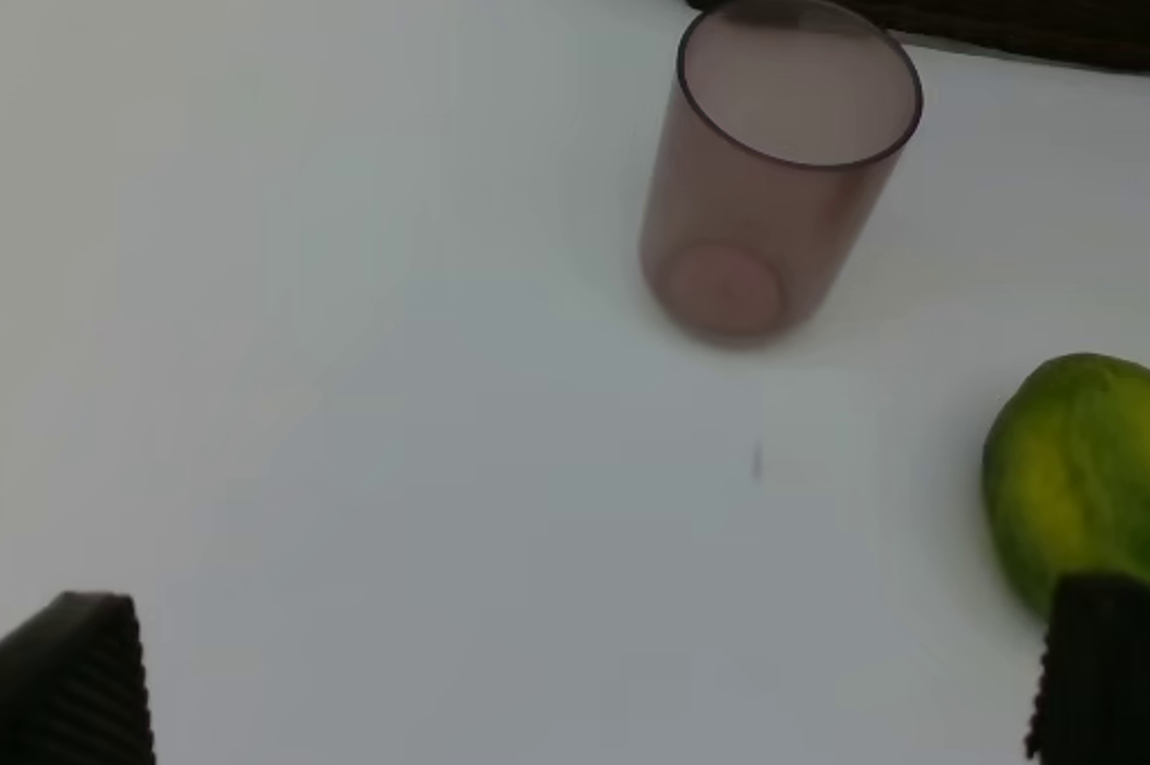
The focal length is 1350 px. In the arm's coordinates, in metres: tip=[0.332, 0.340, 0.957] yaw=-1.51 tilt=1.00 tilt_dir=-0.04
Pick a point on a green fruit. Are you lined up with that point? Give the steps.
Green fruit: pixel (1101, 461)
Spot straight below the gripper: below the picture
Error right in the picture ≈ 0.171 m
Error up in the picture ≈ 0.121 m
Picture right, in the arm's axes = (cos(yaw), sin(yaw)) = (cos(-1.51), sin(-1.51)) = (0.061, -0.998)
Picture up, in the arm's axes = (-sin(yaw), cos(yaw)) = (0.998, 0.061)
Move = error right × picture right + error up × picture up = 0.171 × (0.061, -0.998) + 0.121 × (0.998, 0.061) = (0.131, -0.163) m
Goal = tip + move = (0.332, 0.340) + (0.131, -0.163) = (0.463, 0.177) m
Length of the move = √(0.131² + (-0.163)²) = 0.209 m
Lined up (within 0.02 m)? 0.209 ≥ 0.02, so no
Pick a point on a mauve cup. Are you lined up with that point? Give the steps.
Mauve cup: pixel (795, 106)
Spot straight below the gripper: below the picture
Error right in the picture ≈ 0.095 m
Error up in the picture ≈ 0.228 m
Picture right, in the arm's axes = (cos(yaw), sin(yaw)) = (cos(-1.51), sin(-1.51)) = (0.061, -0.998)
Picture up, in the arm's axes = (-sin(yaw), cos(yaw)) = (0.998, 0.061)
Move = error right × picture right + error up × picture up = 0.095 × (0.061, -0.998) + 0.228 × (0.998, 0.061) = (0.233, -0.081) m
Goal = tip + move = (0.332, 0.340) + (0.233, -0.081) = (0.565, 0.259) m
Length of the move = √(0.233² + (-0.081)²) = 0.247 m
Lined up (within 0.02 m)? 0.247 ≥ 0.02, so no
